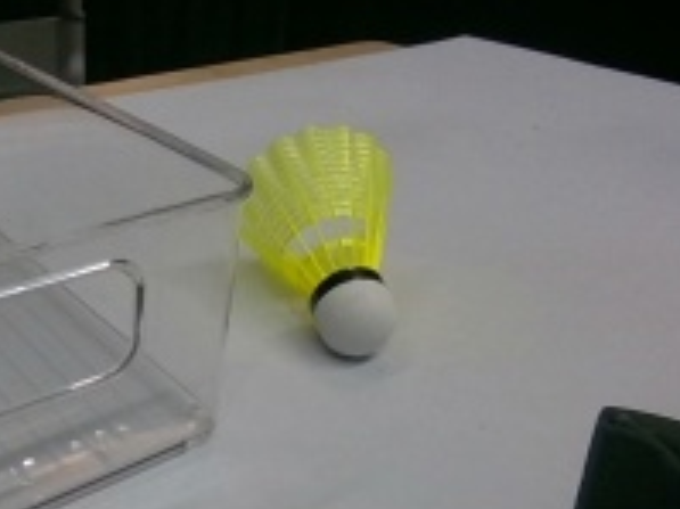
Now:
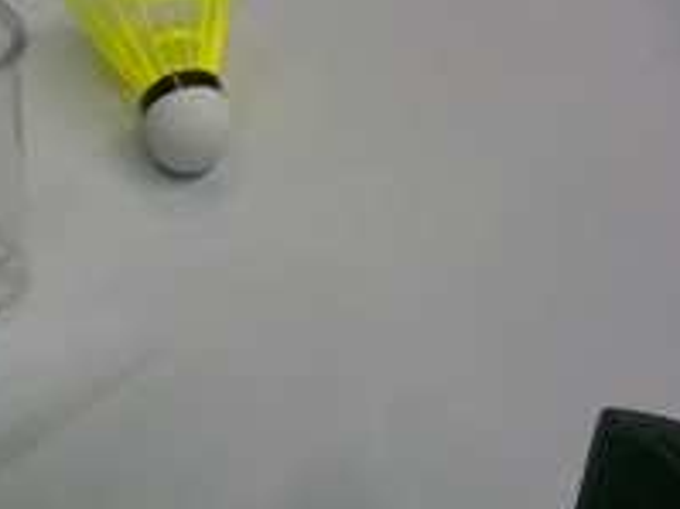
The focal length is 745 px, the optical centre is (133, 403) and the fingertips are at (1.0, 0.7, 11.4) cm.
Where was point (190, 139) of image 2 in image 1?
[360, 322]
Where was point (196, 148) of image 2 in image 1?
[365, 331]
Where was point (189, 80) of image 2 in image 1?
[356, 275]
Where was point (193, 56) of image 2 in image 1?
[358, 258]
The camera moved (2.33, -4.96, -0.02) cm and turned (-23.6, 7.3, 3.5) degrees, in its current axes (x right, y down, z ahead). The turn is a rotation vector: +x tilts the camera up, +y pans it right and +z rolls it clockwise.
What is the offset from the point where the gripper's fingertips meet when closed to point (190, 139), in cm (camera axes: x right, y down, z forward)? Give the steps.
Same point in image 1: (360, 322)
Lens distortion: small
With the camera's turn undone = (360, 322) rotated by (23.6, -7.3, -3.5) degrees = (268, -29)
Shift in y = -29 − 139 = -168 px
Pixels from centre = -29 − 403 = -432 px
Depth = (focal length × move down − pixels from centre × move ahead) ÷ shift = (745 × (-4.96) − (-432) × (-0.02)) ÷ (-168) = (-3695.2 − 8.64) ÷ (-168) = -3703.84 ÷ (-168) = 22.0 cm
Right of the camera = (x − centre x) × depth ÷ focal length = (190 − 133) × 22.0 ÷ 745 = 1.7 cm
Down from the camera = (y − centre y) × depth ÷ focal length = (139 − 403) × 22.0 ÷ 745 = -7.8 cm
Offset = (right, down, depth) − fingertips = (1.7, -7.8, 22.0) − (1.0, 0.7, 11.4) = (0.7, -8.5, 10.6) cm
If I closed now, would that point be between the fingertips? no
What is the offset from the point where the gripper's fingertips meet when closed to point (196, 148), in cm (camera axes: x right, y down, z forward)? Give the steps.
Same point in image 1: (365, 331)
Lens distortion: small
With the camera's turn undone = (365, 331) rotated by (23.6, -7.3, -3.5) degrees = (273, -17)
Shift in y = -17 − 148 = -165 px
Pixels from centre = -17 − 403 = -420 px
Depth = (focal length × move down − pixels from centre × move ahead) ÷ shift = (745 × (-4.96) − (-420) × (-0.02)) ÷ (-165) = (-3695.2 − 8.4) ÷ (-165) = -3703.6 ÷ (-165) = 22.4 cm
Right of the camera = (x − centre x) × depth ÷ focal length = (196 − 133) × 22.4 ÷ 745 = 1.9 cm
Down from the camera = (y − centre y) × depth ÷ focal length = (148 − 403) × 22.4 ÷ 745 = -7.7 cm
Offset = (right, down, depth) − fingertips = (1.9, -7.7, 22.4) − (1.0, 0.7, 11.4) = (0.9, -8.4, 11.0) cm
If I closed now, would that point be between the fingertips? no
